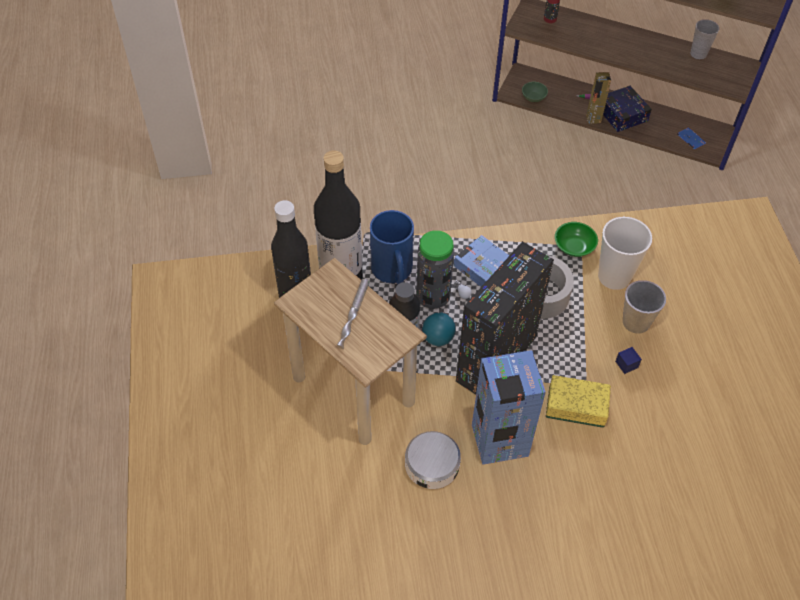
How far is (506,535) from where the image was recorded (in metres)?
1.44

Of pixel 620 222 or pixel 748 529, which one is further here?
pixel 620 222

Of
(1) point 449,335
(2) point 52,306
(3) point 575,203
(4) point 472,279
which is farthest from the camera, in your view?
(3) point 575,203

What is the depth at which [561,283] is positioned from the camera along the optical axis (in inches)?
66.33

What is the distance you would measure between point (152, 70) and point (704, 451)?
192.0cm

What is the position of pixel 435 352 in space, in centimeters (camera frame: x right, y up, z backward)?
(6.0, -8.8, -162.0)

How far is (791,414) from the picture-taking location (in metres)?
1.56

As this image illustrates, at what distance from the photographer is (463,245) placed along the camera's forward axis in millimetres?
1754

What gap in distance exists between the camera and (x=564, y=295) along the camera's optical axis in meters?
1.63

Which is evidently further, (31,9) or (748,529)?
(31,9)

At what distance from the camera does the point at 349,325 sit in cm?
139.3

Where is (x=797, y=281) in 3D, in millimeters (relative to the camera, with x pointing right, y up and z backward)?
(706, 33, -1715)

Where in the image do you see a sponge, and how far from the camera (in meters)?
(578, 401), 1.528 meters

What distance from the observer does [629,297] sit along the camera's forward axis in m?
1.63

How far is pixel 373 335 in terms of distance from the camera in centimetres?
139.4

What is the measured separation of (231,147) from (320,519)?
1979 millimetres

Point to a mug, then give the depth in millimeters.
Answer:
(391, 256), 1641 millimeters

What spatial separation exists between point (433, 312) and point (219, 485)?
46.5cm

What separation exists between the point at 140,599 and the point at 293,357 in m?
0.42
